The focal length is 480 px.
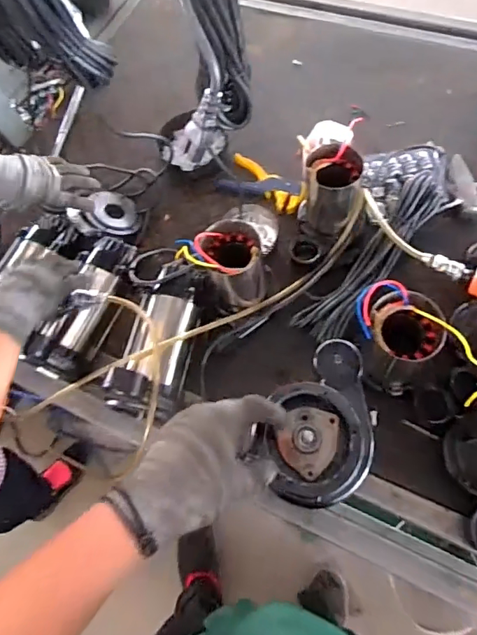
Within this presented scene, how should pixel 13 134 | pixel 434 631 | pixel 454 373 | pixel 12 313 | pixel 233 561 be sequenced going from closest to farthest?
pixel 12 313 < pixel 454 373 < pixel 13 134 < pixel 434 631 < pixel 233 561

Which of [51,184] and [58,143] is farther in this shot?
[58,143]

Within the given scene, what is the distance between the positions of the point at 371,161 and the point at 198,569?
3.707ft

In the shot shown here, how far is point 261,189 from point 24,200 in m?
0.428

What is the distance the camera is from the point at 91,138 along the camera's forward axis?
3.253 ft

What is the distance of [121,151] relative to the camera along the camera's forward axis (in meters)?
0.966

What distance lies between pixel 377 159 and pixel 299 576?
1.127 metres

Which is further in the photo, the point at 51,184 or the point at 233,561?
the point at 233,561

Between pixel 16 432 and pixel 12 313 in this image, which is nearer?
pixel 12 313

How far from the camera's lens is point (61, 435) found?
1.626 metres

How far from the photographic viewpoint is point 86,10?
1132mm

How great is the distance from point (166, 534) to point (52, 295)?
386mm

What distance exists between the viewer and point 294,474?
0.517 m

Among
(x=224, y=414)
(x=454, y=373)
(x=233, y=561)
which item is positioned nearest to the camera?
(x=224, y=414)

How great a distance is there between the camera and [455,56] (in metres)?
0.942

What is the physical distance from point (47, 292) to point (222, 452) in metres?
0.371

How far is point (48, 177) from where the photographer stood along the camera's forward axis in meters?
0.665

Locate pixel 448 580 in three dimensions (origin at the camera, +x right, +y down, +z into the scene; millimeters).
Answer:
(272, 330, 687)

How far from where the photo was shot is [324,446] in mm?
524

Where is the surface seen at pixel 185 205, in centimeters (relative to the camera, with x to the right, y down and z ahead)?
(-10.5, -22.6, 91.2)

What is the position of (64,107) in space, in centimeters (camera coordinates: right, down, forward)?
(-40.0, -48.4, 102.3)

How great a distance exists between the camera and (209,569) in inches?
54.97

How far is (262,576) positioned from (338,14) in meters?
1.482
